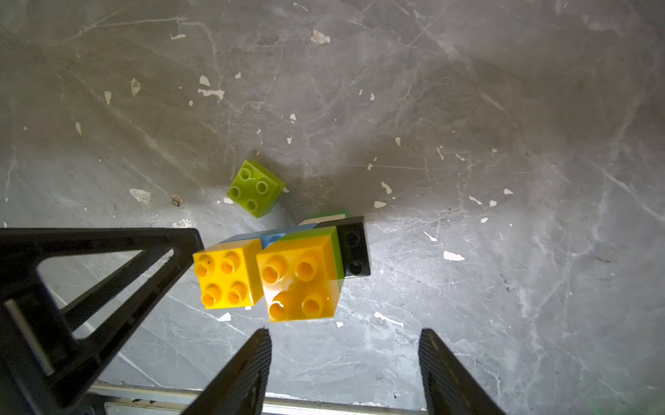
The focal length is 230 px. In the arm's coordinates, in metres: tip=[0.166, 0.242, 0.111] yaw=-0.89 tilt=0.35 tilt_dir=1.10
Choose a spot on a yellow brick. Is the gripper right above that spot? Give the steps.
Yellow brick: at (225, 264)
Spot straight below the gripper: (360, 252)
Gap right in the image ≈ -0.068 m
Gap up in the image ≈ 0.016 m (measured parallel to the ground, though from here the point appears below the landing spot)
Image right, in the arm's axes = (cos(yaw), sin(yaw)) = (cos(-0.89), sin(-0.89)) = (0.629, -0.777)
Image up, in the arm's axes = (-sin(yaw), cos(yaw)) = (0.777, 0.629)
Move = gap right × image right + gap up × image up = -0.068 × (0.629, -0.777) + 0.016 × (0.777, 0.629) = (-0.030, 0.063) m
New position = tip + move = (0.166, 0.242) + (-0.030, 0.063) = (0.136, 0.305) m
Length of the move = √((-0.030)² + 0.063²) = 0.070 m
Lined up (within 0.02 m)? 0.070 ≥ 0.02, so no
